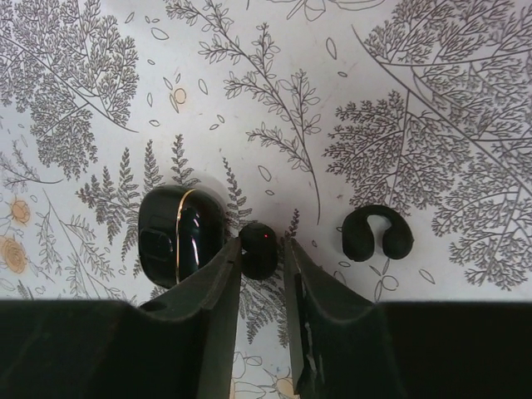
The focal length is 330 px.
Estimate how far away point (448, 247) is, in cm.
12.7
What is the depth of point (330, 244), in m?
0.146
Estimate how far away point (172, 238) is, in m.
0.150
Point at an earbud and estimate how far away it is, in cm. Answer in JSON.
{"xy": [357, 236], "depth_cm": 13.4}
